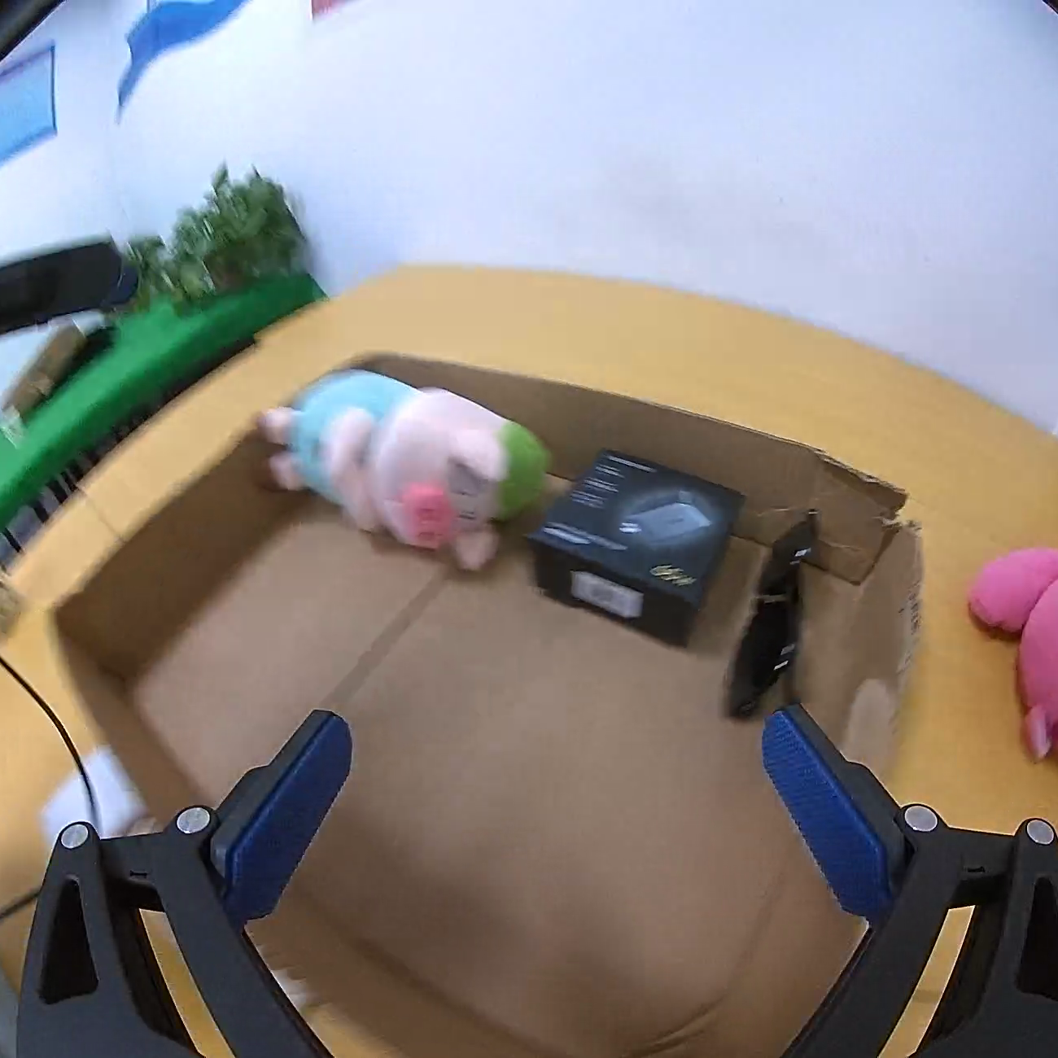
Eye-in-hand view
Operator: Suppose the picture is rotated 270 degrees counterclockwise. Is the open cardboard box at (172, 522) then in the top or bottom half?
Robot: top
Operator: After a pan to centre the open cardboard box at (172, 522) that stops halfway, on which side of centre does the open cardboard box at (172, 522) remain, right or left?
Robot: left
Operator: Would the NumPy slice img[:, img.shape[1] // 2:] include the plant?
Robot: no
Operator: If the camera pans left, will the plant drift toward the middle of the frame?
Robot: yes
